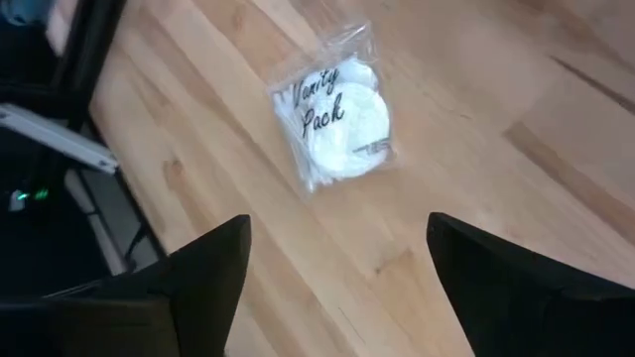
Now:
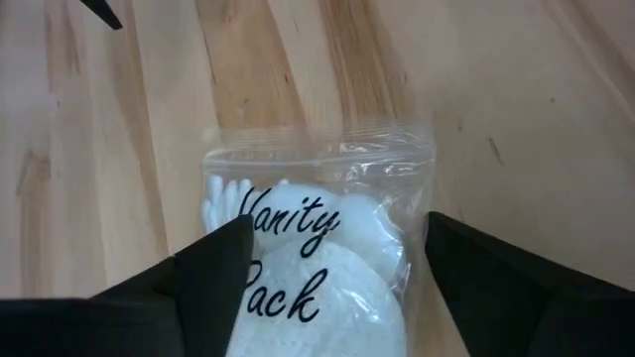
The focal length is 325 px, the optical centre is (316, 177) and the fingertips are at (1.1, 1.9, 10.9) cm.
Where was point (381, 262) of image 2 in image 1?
[362, 78]
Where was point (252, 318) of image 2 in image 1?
[318, 131]
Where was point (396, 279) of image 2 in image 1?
[372, 82]
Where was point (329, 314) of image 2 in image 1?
[349, 109]
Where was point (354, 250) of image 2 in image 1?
[348, 80]
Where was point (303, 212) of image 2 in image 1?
[322, 78]
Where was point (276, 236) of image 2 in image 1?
[314, 94]
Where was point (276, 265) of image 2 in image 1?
[319, 105]
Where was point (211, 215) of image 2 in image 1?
[281, 111]
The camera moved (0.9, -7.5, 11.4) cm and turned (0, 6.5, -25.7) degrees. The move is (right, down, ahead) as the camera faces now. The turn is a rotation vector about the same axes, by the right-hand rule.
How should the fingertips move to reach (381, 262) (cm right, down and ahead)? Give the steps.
In image 1: (362, 78)
Lens distortion: small
Corrected for the turn = (362, 78) rotated by (0, -6.5, 25.7) degrees = (364, 101)
Disparity in y = 101 − 262 = -161 px
Pixels from centre = 101 − 177 = -76 px
Depth = (focal length × move down − pixels from centre × move ahead) ÷ disparity = (325 × (-7.5) − (-76) × 11.4) ÷ (-161) = (-2437.5 − (-866.4)) ÷ (-161) = -1571.1 ÷ (-161) = 9.8 cm
Right of the camera = (x − centre x) × depth ÷ focal length = (381 − 316) × 9.8 ÷ 325 = 2.0 cm
Down from the camera = (y − centre y) × depth ÷ focal length = (262 − 177) × 9.8 ÷ 325 = 2.6 cm
Offset = (right, down, depth) − fingertips = (2.0, 2.6, 9.8) − (1.1, 1.9, 10.9) = (0.9, 0.7, -1.1) cm
Is that point where the fingertips would close? yes
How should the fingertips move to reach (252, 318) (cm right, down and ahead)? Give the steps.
In image 1: (318, 131)
Lens distortion: small
Corrected for the turn = (318, 131) rotated by (0, -6.5, 25.7) degrees = (302, 128)
Disparity in y = 128 − 318 = -190 px
Pixels from centre = 128 − 177 = -49 px
Depth = (focal length × move down − pixels from centre × move ahead) ÷ disparity = (325 × (-7.5) − (-49) × 11.4) ÷ (-190) = (-2437.5 − (-558.6)) ÷ (-190) = -1878.9 ÷ (-190) = 9.9 cm
Right of the camera = (x − centre x) × depth ÷ focal length = (252 − 316) × 9.9 ÷ 325 = -1.9 cm
Down from the camera = (y − centre y) × depth ÷ focal length = (318 − 177) × 9.9 ÷ 325 = 4.3 cm
Offset = (right, down, depth) − fingertips = (-1.9, 4.3, 9.9) − (1.1, 1.9, 10.9) = (-3.0, 2.4, -1.0) cm
Is that point where the fingertips would close? no
